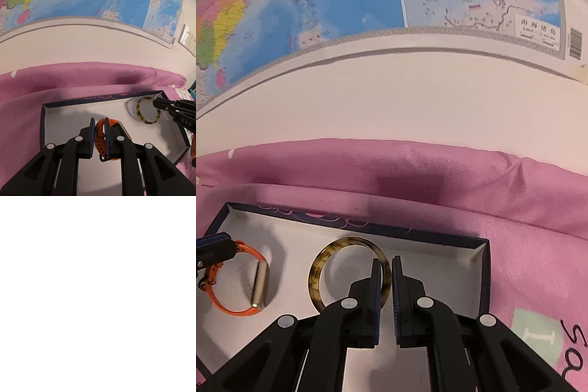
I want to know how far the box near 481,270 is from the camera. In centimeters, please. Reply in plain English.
The range from the camera to the box near 481,270 is 12.7 centimeters.
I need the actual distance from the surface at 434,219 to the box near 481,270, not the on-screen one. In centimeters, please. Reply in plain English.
The Euclidean distance from the surface at 434,219 to the box near 481,270 measures 5.4 centimeters.
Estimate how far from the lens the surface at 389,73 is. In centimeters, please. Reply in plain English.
The photo places the surface at 389,73 at a depth of 15.8 centimeters.
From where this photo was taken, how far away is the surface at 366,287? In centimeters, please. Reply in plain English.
The camera sees the surface at 366,287 at a depth of 8.7 centimeters.
